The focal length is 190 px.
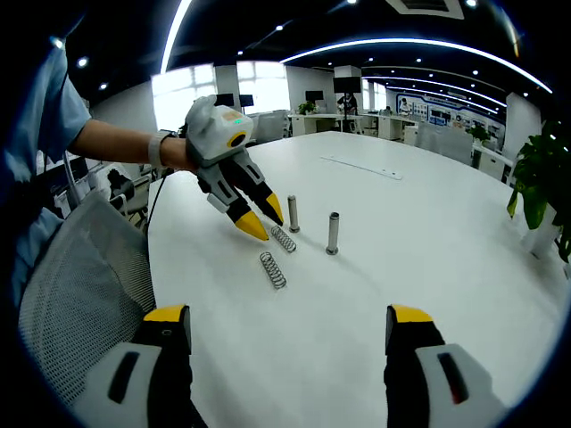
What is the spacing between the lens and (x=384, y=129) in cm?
414.3

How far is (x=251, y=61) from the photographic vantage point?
370.4 cm

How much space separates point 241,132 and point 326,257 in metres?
0.19

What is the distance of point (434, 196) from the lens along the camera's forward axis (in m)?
0.36

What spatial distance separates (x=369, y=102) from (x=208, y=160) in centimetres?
752.0

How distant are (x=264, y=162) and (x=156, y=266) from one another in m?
0.49

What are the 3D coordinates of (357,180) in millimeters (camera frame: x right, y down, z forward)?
(172, -101, 448)

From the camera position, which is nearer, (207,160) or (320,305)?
(320,305)

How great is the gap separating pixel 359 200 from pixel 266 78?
5.57 metres

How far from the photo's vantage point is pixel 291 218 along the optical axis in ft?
0.94

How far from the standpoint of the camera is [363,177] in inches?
18.26

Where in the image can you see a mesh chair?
(72, 303)

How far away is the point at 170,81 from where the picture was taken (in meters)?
2.90

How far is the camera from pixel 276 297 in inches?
7.88

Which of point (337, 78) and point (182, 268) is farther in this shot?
point (337, 78)

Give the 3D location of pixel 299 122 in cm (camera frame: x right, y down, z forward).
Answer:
(21.3, -209.6, 365.2)

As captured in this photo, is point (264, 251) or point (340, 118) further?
point (340, 118)

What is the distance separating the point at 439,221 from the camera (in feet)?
0.91
